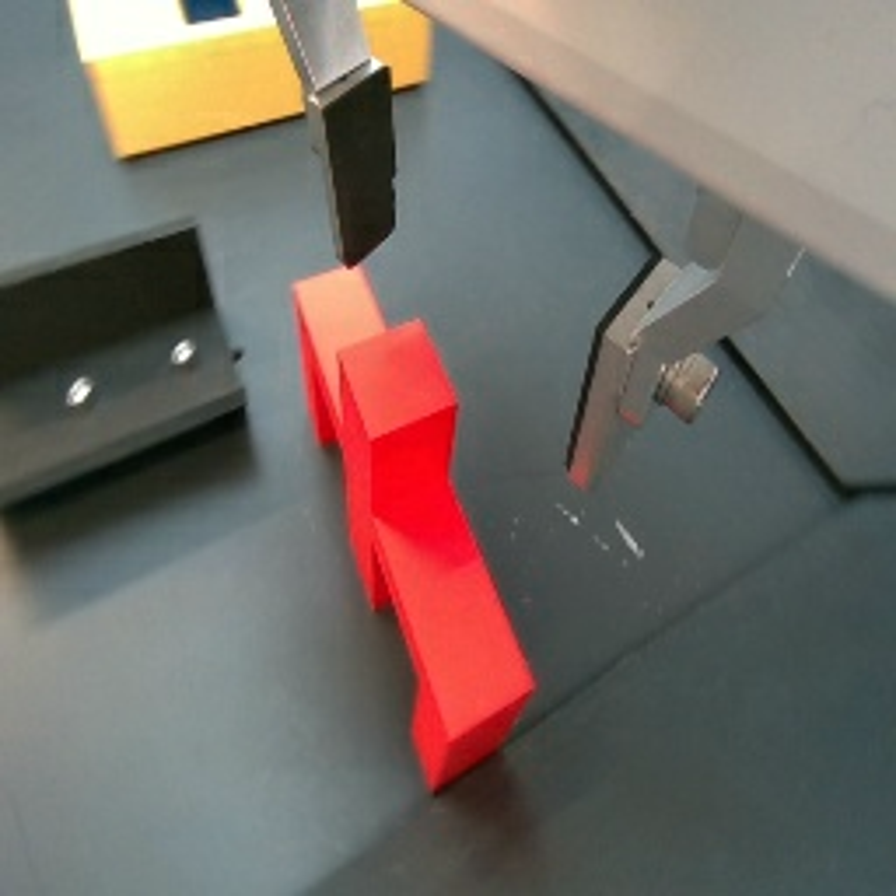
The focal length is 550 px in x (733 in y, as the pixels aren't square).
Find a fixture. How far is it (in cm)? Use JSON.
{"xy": [106, 369], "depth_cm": 28.2}
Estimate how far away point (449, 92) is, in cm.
43.5
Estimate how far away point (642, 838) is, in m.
0.169
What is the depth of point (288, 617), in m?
0.241
